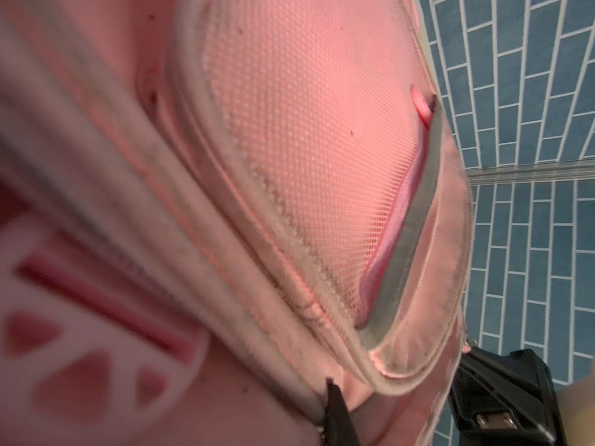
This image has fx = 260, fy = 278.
range to the point at (351, 405):
10.0 cm
distance camera to the point at (311, 92):
8.7 cm
far object the point at (393, 206) vs the point at (466, 427):
the point at (466, 427)
the point at (352, 40) observed depth:
11.7 cm
